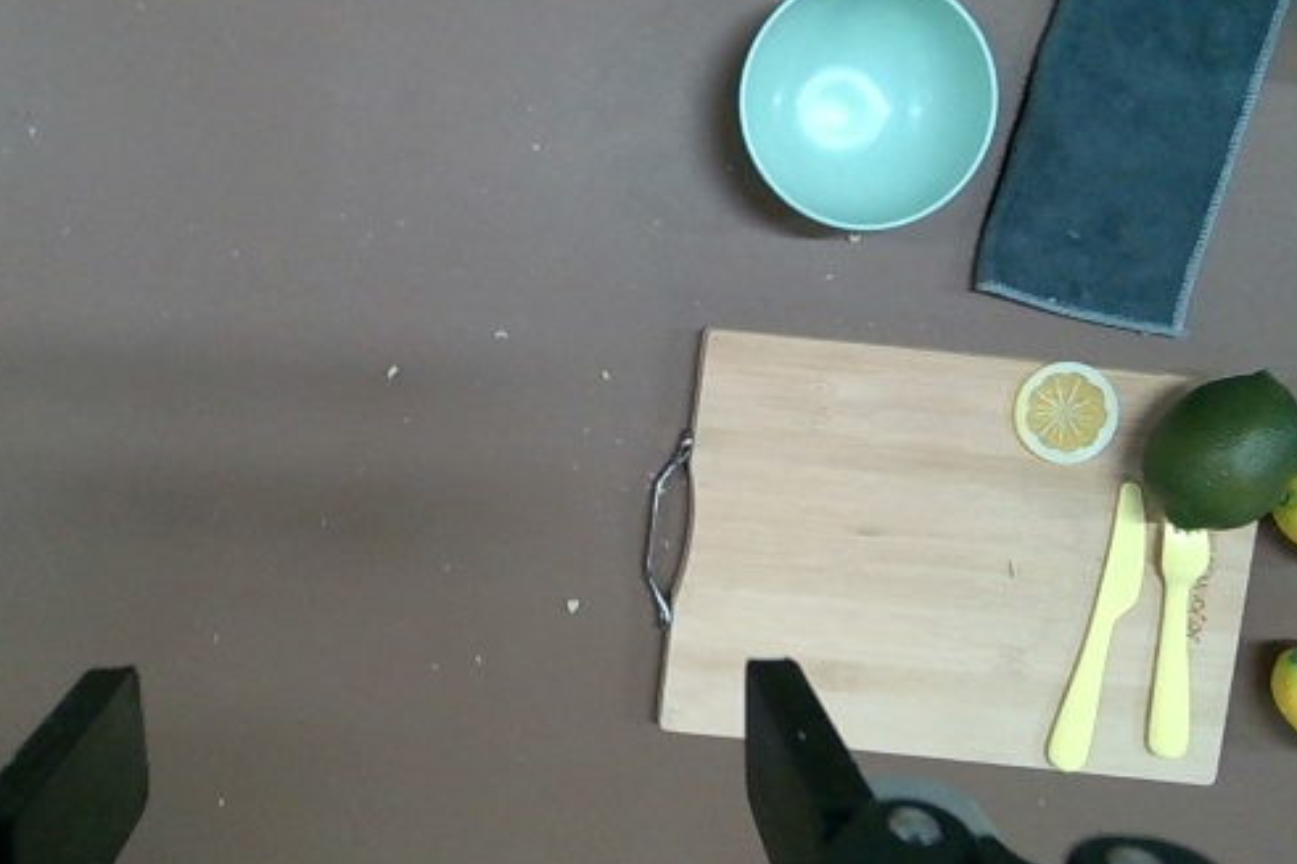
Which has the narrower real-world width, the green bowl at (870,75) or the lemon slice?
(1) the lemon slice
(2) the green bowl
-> 1
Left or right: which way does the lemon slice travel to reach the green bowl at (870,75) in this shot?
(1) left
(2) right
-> 1
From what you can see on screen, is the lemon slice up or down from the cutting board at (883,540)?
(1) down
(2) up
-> 2
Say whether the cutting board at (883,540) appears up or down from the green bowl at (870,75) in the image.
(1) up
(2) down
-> 2
